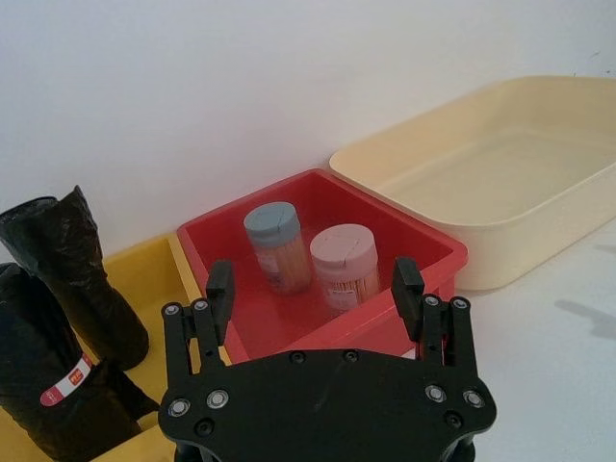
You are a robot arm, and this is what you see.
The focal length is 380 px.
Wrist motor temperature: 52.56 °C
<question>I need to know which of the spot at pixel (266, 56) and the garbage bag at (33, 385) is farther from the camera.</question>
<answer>The spot at pixel (266, 56)</answer>
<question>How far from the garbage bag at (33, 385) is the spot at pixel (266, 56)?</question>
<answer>348 millimetres</answer>
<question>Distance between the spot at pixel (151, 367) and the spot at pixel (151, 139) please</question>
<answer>221 millimetres</answer>
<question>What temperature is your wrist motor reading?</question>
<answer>52.56 °C</answer>
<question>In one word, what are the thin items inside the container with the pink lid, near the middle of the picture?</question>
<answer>Toothpicks</answer>
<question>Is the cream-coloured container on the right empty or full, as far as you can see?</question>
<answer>It looks empty.</answer>
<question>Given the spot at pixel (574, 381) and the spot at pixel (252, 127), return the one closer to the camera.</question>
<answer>The spot at pixel (574, 381)</answer>
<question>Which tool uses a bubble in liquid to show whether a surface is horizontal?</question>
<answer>A spirit level</answer>
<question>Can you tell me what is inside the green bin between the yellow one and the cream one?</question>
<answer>That bin is red, not green, and it holds two small lidded containers.</answer>
